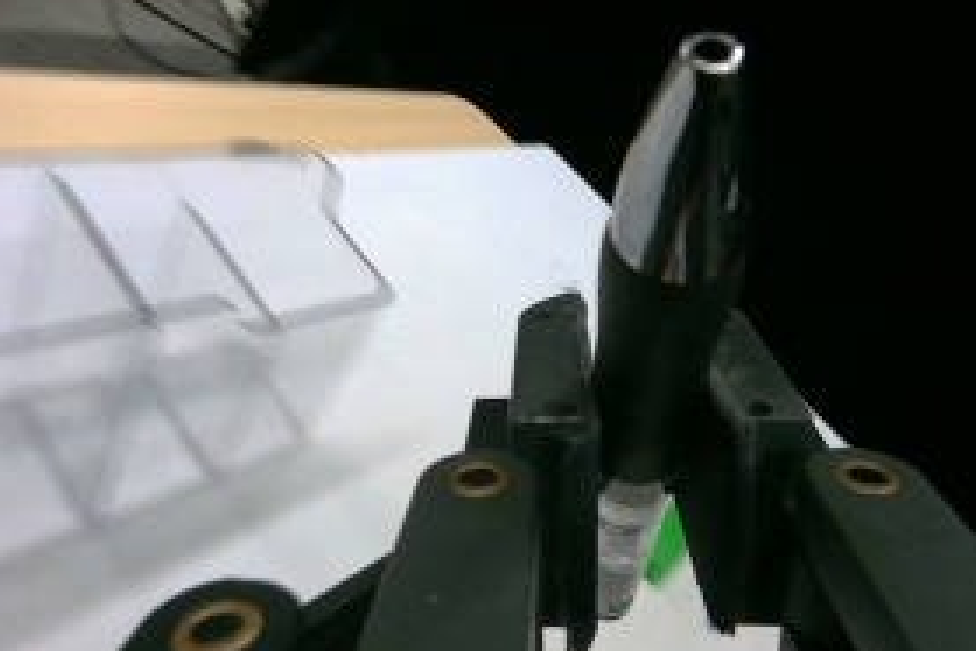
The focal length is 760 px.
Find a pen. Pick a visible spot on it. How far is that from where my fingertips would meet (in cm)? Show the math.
Where the fingertips would meet: at (631, 348), depth ≈ 11.2 cm
Pen: at (680, 208), depth ≈ 6.8 cm
Forward = object depth - fingertip depth = 6.8 - 11.2 = -4.4 cm
Right of the fingertips ≈ 0.0 cm
Down from the fingertips ≈ -1.5 cm
Distance = √(forward² + right² + down²) = √((-4.4)² + 0.0² + (-1.5)²) = 4.6 cm
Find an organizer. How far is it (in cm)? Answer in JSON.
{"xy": [113, 285], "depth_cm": 19.5}
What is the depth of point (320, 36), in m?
1.393
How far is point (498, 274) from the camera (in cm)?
46.0
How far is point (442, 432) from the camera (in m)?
0.345
